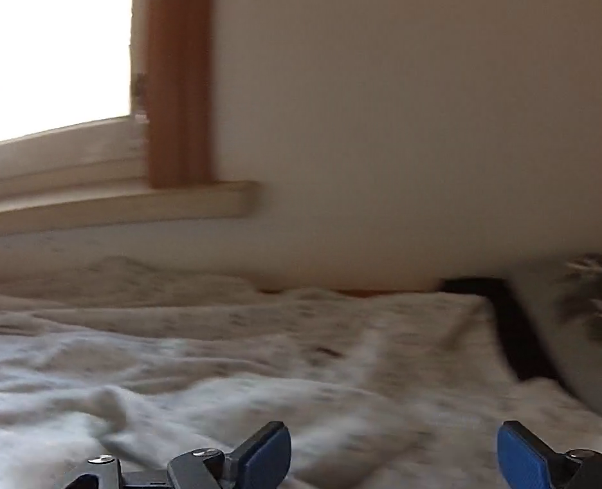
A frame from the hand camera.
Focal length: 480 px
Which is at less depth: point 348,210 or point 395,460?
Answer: point 395,460
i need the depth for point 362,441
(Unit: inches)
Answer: 9.0 inches
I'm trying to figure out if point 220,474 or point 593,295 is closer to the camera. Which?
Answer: point 220,474
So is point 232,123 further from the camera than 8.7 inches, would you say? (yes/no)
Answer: yes
